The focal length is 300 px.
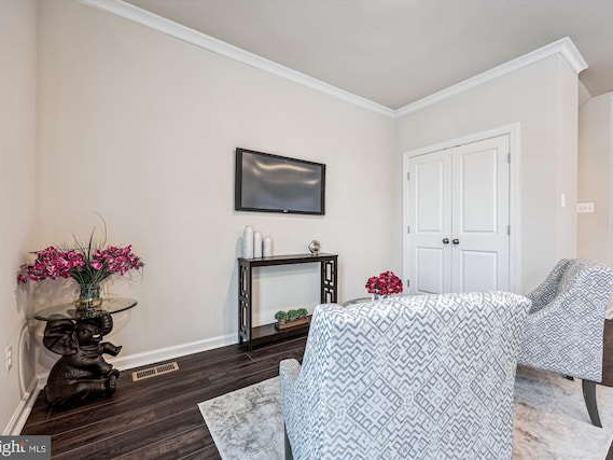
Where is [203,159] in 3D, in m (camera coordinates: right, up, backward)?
(-0.87, 0.59, -2.61)

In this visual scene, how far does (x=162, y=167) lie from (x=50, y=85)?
2.61ft

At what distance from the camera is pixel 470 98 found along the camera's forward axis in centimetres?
320

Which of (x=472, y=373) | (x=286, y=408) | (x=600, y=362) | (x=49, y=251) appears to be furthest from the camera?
(x=49, y=251)

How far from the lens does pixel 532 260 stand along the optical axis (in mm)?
2683

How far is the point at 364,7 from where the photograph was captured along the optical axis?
86.7 inches

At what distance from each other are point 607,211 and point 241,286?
13.7 ft

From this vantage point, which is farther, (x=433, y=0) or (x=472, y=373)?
(x=433, y=0)

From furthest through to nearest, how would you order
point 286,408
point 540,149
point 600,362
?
point 540,149
point 600,362
point 286,408

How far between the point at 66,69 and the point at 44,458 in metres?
2.25

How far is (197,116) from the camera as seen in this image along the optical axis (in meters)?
2.59

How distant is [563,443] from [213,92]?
330cm

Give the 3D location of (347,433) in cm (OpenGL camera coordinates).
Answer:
(11, -54, -80)

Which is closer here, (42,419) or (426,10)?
(42,419)

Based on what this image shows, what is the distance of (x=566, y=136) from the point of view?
264cm

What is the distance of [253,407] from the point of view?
176cm

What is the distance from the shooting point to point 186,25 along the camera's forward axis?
2.46 metres

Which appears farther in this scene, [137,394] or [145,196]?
[145,196]

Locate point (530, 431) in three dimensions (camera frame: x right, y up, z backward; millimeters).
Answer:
(1158, -1039, -1498)

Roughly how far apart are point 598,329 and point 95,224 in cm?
313

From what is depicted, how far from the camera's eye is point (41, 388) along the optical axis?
201 centimetres

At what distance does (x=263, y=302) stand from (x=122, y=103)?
6.55ft

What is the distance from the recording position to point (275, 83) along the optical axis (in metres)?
3.04
